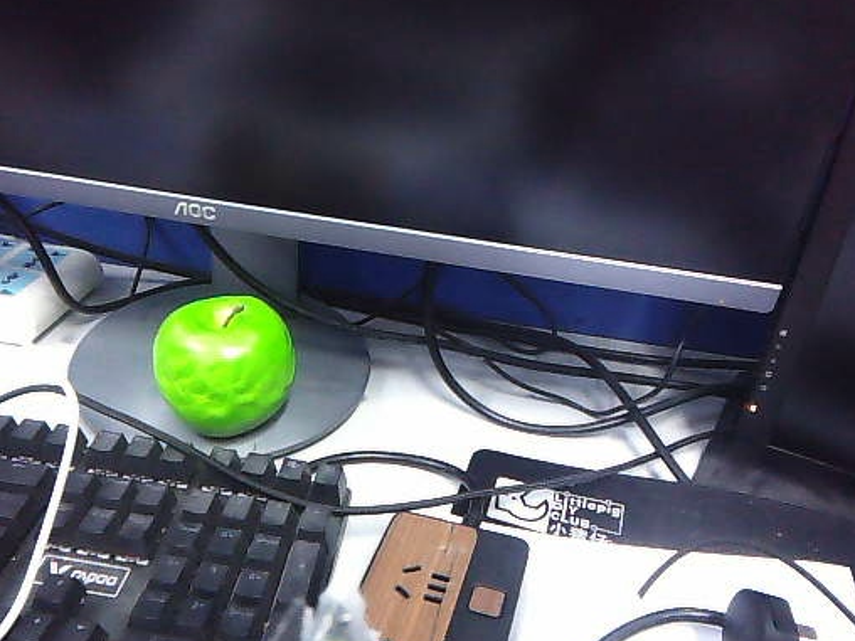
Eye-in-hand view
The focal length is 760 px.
Q: I need the width of the green apple. Measure in centimeters.
A: 7.7 centimeters
Q: Which one is deeper in the image, the keyboard at pixel x=170, y=567 or the green apple?
A: The green apple
